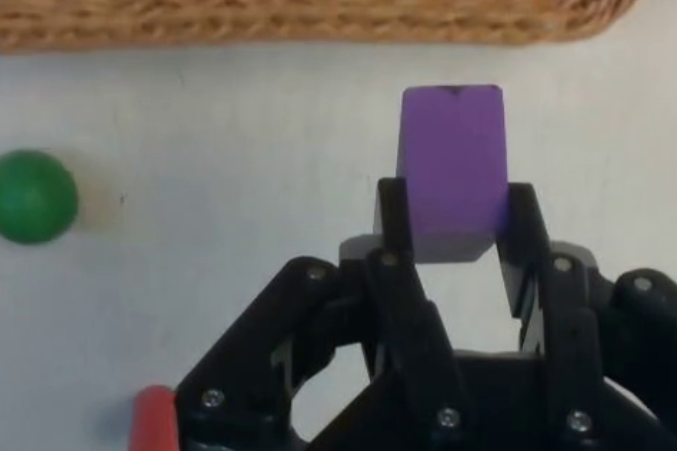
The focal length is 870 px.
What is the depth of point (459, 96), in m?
0.211
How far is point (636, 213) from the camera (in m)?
0.473
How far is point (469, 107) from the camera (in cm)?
21.1
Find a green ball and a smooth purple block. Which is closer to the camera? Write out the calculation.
Green ball: at (27, 190), depth ≈ 39.7 cm
Smooth purple block: at (452, 160), depth ≈ 20.9 cm
Compare the depths: 20.9 < 39.7
Closer to the camera: smooth purple block
